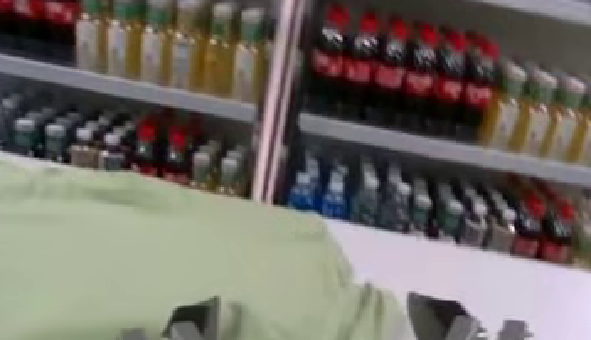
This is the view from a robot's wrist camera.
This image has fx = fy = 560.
From where this photo was taken, how far away is the point at (x=470, y=10)? -> 153.6 cm.
Which has more distance from the camera: the point at (x=544, y=12) or the point at (x=500, y=308)? -> The point at (x=544, y=12).
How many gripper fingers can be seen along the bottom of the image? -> Two fingers
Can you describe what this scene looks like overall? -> A piece of fabric is spread over a white surface in the foreground, with the gripper's fingers at the bottom edge. Behind it are shelves lined with rows of bottled drinks, some dark with red caps and labels and others yellowish or clear. The picture is a little blurry and tilted.
The point at (x=179, y=164) or the point at (x=5, y=187): which one is farther away from the camera? -> The point at (x=179, y=164).
Range to the cloth at pixel (x=2, y=298)? -> 32.7 cm.
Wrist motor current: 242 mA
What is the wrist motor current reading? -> The wrist motor current reads 242 mA.
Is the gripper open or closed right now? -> It is open
